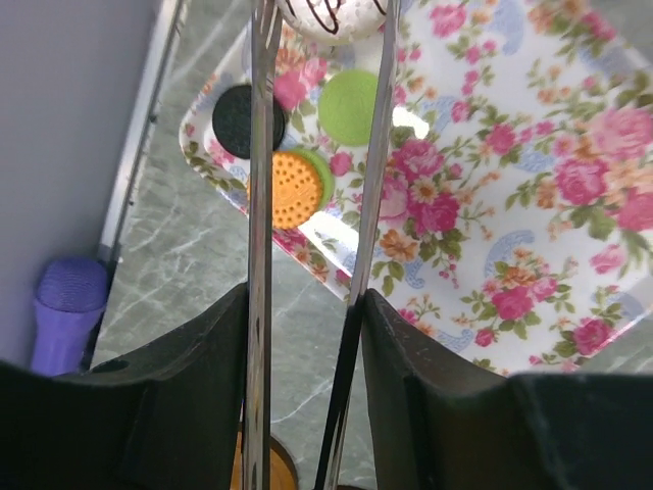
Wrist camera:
### Tell me the along-axis distance from the gripper's tips to the floral tray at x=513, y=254.
[A] 0.056m [B] 0.116m [C] 0.168m [D] 0.081m
D

### Camera view: the floral tray left or right of the gripper?
[A] left [B] right
B

